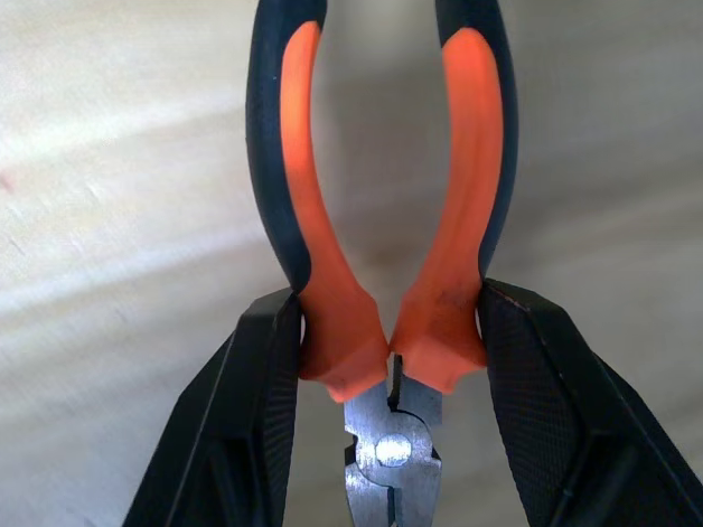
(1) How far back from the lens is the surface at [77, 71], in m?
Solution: 0.118 m
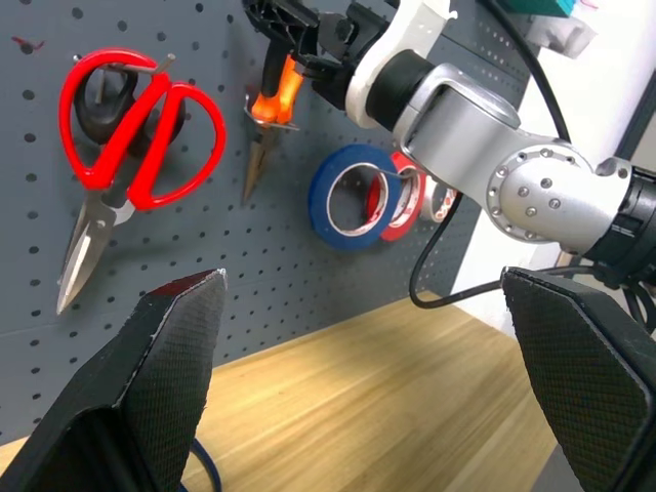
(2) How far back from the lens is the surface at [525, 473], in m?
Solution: 0.377 m
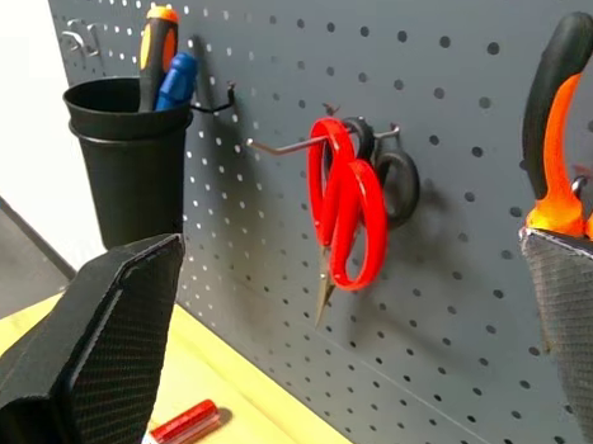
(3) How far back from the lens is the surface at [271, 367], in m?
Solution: 0.492 m
